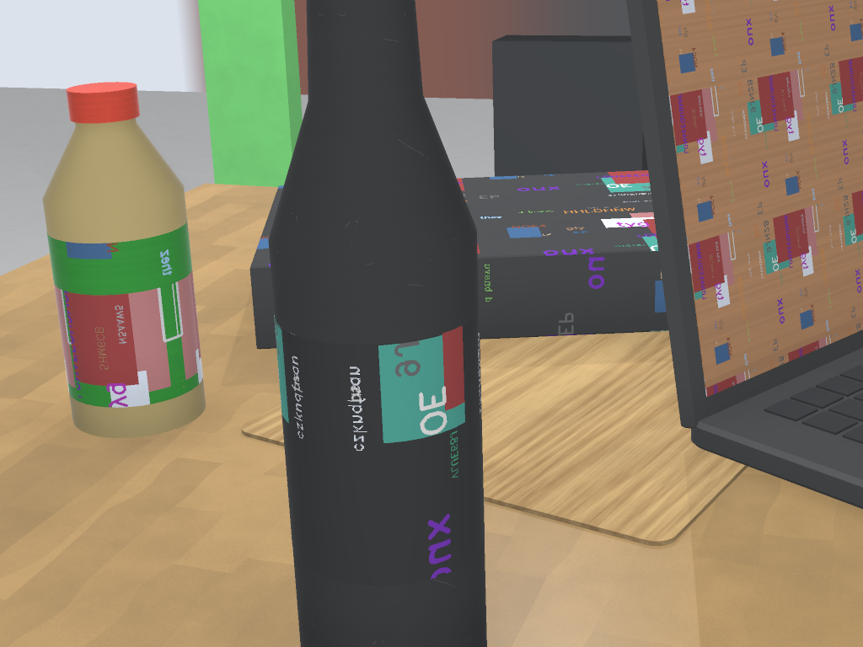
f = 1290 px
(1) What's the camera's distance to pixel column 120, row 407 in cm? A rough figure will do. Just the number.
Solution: 58
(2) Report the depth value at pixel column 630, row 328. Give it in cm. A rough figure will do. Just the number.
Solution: 68
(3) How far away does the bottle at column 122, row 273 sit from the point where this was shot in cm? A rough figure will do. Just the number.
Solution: 56
